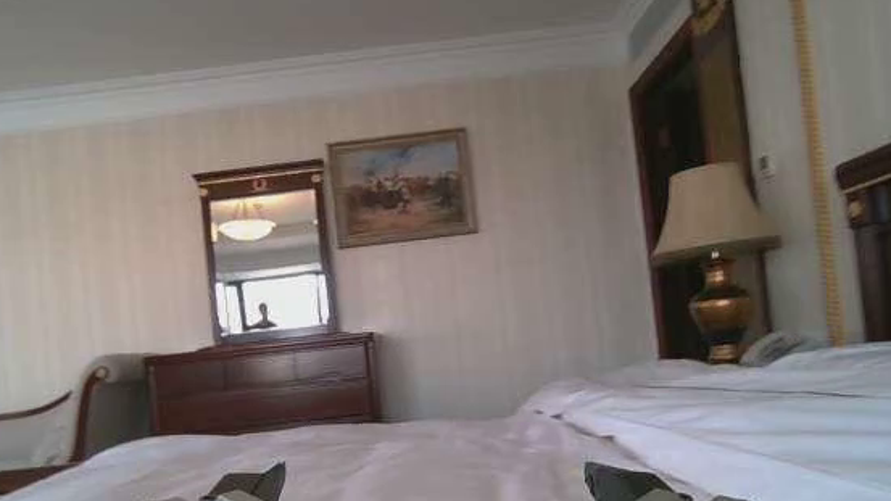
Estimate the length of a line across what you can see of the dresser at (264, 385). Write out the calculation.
Actual size ~ 110.3 cm
Edge pixels: (150, 396), (374, 375)
Size in the image = sqrt((374 - 150)**2 + (396 - 375)**2) = 225 px
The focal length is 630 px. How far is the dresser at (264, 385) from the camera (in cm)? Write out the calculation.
Distance from the camera = focal length * actual size / size in the image = 630 * 110.3 / 225 = 308.8 cm
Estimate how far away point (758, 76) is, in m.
2.281
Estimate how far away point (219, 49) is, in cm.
330.1
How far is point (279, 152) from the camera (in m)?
3.561
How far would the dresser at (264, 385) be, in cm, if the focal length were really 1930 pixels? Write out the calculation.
Distance from the camera = focal length * actual size / size in the image = 1930 * 110.3 / 225 = 946.1 cm
